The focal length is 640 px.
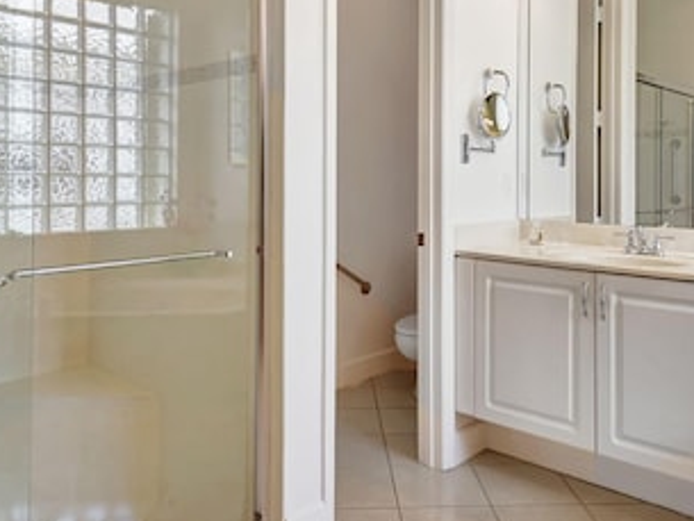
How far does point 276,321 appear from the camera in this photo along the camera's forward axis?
194cm

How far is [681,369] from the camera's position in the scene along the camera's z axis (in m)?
1.99

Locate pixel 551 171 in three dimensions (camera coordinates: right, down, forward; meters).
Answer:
(0.91, -0.40, 2.76)

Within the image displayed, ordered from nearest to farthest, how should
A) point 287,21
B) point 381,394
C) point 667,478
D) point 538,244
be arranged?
point 287,21 → point 667,478 → point 538,244 → point 381,394

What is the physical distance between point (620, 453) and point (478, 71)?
1531 millimetres

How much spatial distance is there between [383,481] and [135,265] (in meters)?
1.23

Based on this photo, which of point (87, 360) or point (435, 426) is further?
point (435, 426)

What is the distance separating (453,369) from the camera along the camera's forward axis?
257 cm

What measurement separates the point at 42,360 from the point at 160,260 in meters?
0.44

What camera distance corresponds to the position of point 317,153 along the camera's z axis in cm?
198

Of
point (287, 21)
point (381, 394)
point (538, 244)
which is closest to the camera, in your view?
point (287, 21)

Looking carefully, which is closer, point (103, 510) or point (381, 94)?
point (103, 510)

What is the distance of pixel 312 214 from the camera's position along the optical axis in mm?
1975

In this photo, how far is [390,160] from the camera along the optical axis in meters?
3.81

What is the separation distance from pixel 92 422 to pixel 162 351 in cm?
30

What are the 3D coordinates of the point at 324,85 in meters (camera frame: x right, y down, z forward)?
(-0.07, -0.56, 1.98)

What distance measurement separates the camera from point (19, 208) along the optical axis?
70.3 inches

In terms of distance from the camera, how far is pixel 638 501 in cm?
231

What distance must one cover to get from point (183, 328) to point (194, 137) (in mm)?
622

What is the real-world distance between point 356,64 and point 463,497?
2.33 metres

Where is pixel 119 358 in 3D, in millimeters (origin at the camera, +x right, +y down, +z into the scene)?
(-744, 314, 2146)

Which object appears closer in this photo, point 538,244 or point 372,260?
point 538,244

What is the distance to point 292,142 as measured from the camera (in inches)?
75.1
